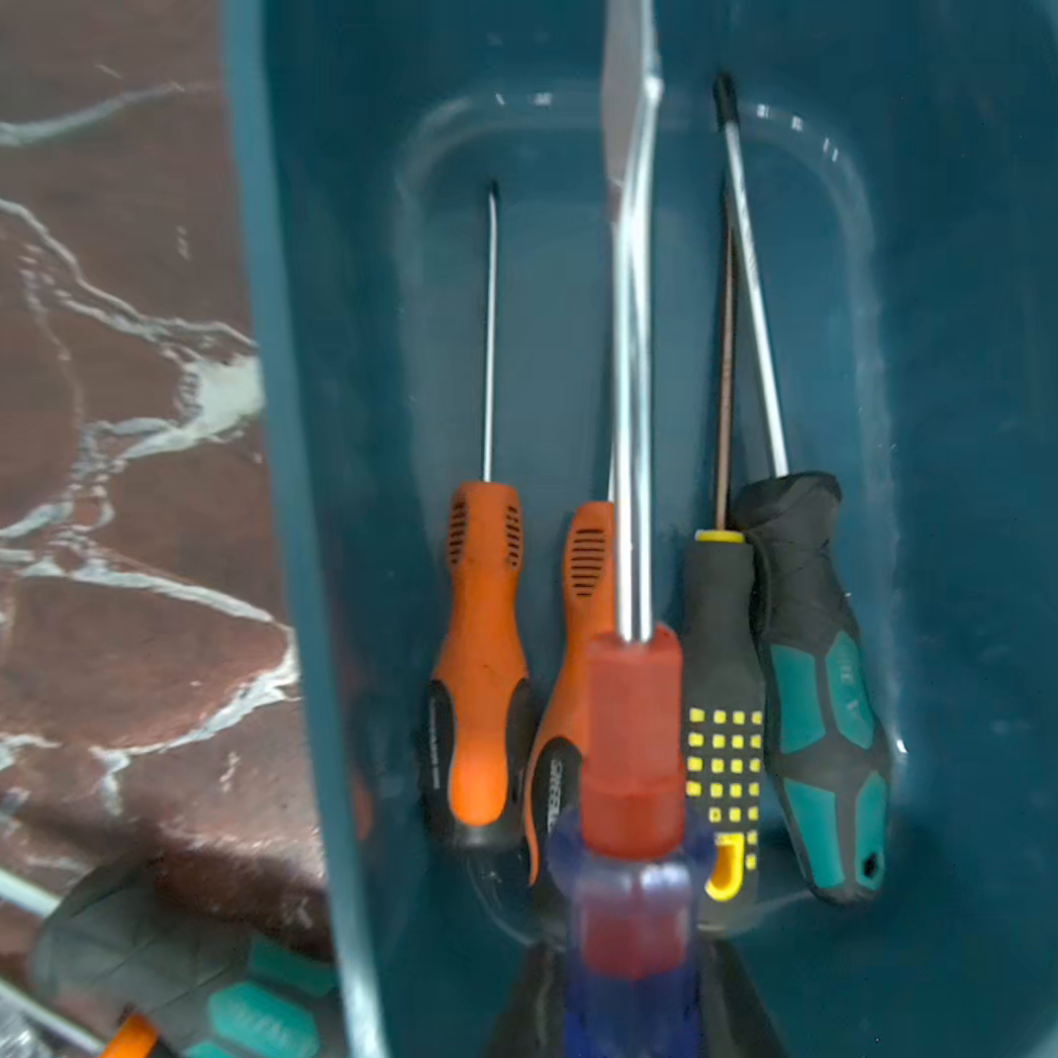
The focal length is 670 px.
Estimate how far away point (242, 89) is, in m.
0.107
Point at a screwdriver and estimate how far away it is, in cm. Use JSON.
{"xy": [830, 756], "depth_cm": 17.1}
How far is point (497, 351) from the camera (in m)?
0.171
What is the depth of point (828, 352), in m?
0.192
